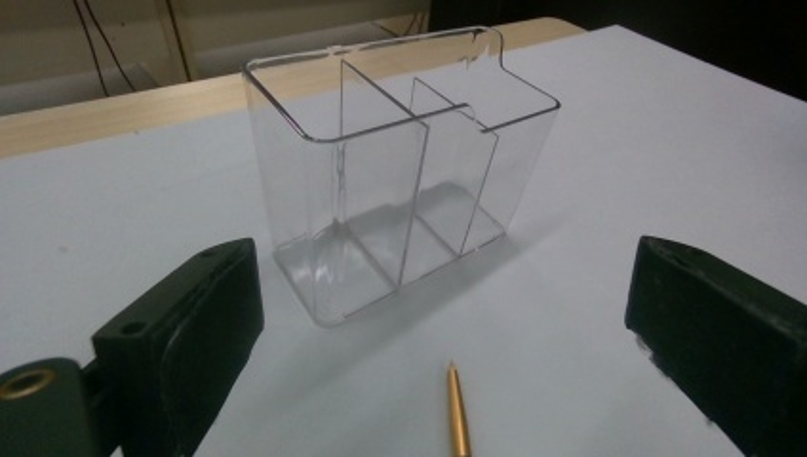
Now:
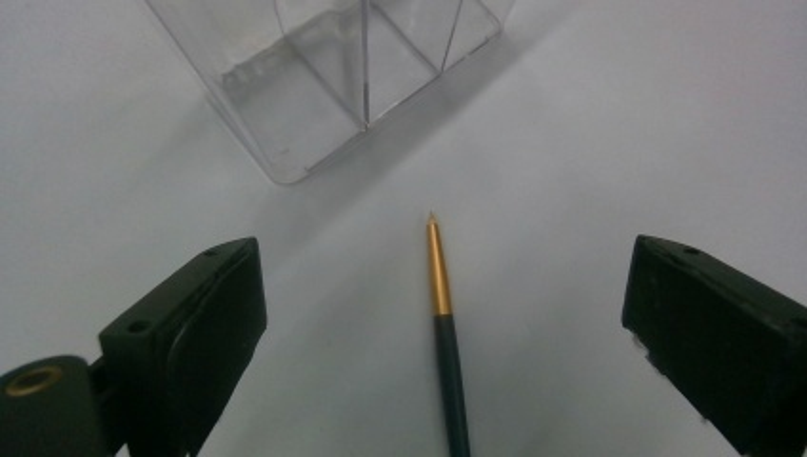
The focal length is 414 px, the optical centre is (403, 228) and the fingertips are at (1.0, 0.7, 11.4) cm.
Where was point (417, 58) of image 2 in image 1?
[441, 245]
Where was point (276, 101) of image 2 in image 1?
[328, 264]
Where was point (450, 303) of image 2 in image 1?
[468, 445]
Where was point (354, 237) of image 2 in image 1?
[380, 376]
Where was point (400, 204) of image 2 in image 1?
[423, 352]
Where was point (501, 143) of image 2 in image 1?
[510, 313]
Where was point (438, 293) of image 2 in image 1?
[458, 435]
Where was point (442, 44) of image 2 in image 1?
[460, 238]
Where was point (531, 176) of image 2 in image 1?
[539, 340]
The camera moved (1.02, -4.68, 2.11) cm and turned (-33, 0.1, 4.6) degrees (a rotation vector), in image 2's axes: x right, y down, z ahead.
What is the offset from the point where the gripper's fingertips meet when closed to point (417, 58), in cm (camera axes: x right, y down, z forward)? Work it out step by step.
Same point in image 1: (441, 245)
Lens distortion: small
With the camera's turn undone = (441, 245) rotated by (33, -0.1, -4.6) degrees = (437, -21)
Disparity in y = -21 - 58 = -79 px
Pixels from centre = -21 - 228 = -249 px
Depth = (focal length × move down - pixels from centre × move ahead) / disparity = (414 × (-4.68) - (-249) × 2.11) / (-79) = (-1937.52 - (-525.39)) / (-79) = -1412.13 / (-79) = 17.9 cm
Right of the camera = (x - centre x) × depth / focal length = (417 - 403) × 17.9 / 414 = 0.6 cm
Down from the camera = (y - centre y) × depth / focal length = (58 - 228) × 17.9 / 414 = -7.4 cm
From the fingertips = (right, down, depth) - fingertips = (0.6, -7.4, 17.9) - (1.0, 0.7, 11.4) = (-0.4, -8.1, 6.5) cm
Between the fingers? no
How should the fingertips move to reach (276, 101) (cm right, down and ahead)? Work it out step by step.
Same point in image 1: (328, 264)
Lens distortion: small
With the camera's turn undone = (328, 264) rotated by (33, -0.1, -4.6) degrees = (311, 15)
Disparity in y = 15 - 101 = -86 px
Pixels from centre = 15 - 228 = -213 px
Depth = (focal length × move down - pixels from centre × move ahead) / disparity = (414 × (-4.68) - (-213) × 2.11) / (-86) = (-1937.52 - (-449.43)) / (-86) = -1488.09 / (-86) = 17.3 cm
Right of the camera = (x - centre x) × depth / focal length = (276 - 403) × 17.3 / 414 = -5.3 cm
Down from the camera = (y - centre y) × depth / focal length = (101 - 228) × 17.3 / 414 = -5.3 cm
From the fingertips = (right, down, depth) - fingertips = (-5.3, -5.3, 17.3) - (1.0, 0.7, 11.4) = (-6.3, -6.0, 5.9) cm
Between the fingers? no
